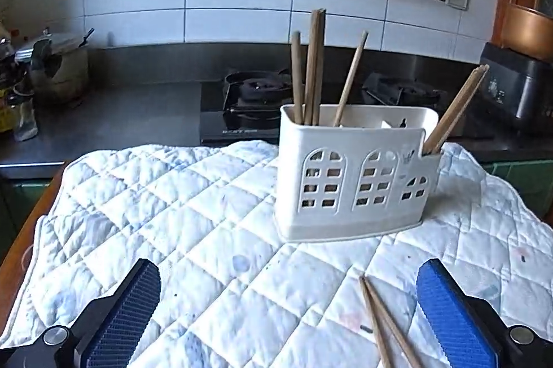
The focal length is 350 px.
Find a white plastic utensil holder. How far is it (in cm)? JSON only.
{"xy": [355, 175], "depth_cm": 36.8}
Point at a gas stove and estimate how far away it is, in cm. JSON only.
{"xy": [261, 106], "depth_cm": 81.6}
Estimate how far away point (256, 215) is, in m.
0.439
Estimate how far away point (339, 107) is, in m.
0.387
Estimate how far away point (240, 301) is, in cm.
31.5
